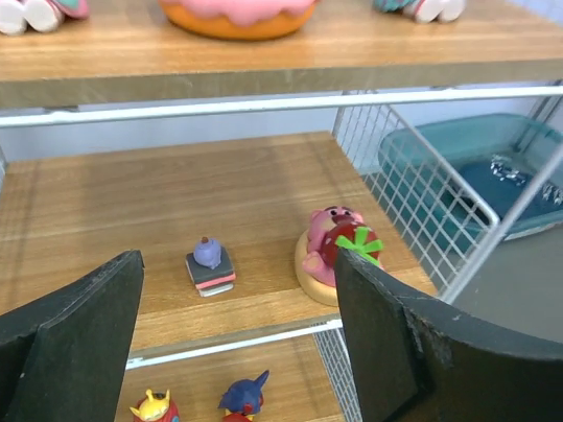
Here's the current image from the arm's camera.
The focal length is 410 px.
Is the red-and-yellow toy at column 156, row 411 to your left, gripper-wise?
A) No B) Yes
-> B)
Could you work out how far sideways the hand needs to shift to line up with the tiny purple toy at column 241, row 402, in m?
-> 0.006 m right
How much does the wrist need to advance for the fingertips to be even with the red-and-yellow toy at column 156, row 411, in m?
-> 0.013 m
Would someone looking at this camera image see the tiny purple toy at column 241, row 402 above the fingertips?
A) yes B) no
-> B)
